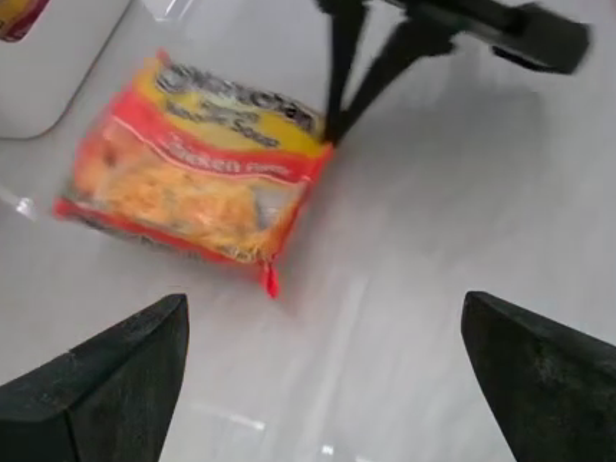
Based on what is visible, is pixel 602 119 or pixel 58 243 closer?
pixel 602 119

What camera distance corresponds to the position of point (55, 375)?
6.5 centimetres

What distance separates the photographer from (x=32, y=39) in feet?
1.001

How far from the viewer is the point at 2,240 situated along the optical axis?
29.4 centimetres

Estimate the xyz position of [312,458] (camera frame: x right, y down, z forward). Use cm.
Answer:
(0.2, 9.7, 19.6)

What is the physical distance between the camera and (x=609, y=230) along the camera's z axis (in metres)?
0.221

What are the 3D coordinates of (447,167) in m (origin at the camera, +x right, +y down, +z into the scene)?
(0.075, -0.034, 0.255)

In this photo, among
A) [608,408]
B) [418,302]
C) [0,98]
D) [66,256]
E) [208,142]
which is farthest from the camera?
[0,98]

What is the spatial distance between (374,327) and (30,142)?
0.288 m

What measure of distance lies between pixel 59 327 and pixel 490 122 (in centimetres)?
26.7

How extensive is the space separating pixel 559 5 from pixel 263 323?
268 mm

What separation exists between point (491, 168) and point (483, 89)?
2.25 inches

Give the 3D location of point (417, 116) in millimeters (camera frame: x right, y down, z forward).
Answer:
(63, -67, 276)

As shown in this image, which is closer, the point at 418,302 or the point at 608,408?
the point at 608,408

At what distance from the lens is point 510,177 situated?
0.804ft

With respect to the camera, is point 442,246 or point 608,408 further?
point 442,246

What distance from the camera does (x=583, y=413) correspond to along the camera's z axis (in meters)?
0.071

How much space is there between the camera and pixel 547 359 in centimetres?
7.9

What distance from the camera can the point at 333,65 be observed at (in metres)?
0.239

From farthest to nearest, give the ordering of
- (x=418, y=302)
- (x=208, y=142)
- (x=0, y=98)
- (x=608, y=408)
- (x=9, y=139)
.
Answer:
1. (x=9, y=139)
2. (x=0, y=98)
3. (x=208, y=142)
4. (x=418, y=302)
5. (x=608, y=408)

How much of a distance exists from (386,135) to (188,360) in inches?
6.55

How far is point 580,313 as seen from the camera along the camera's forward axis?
0.205m

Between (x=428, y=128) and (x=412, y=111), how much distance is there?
0.055ft
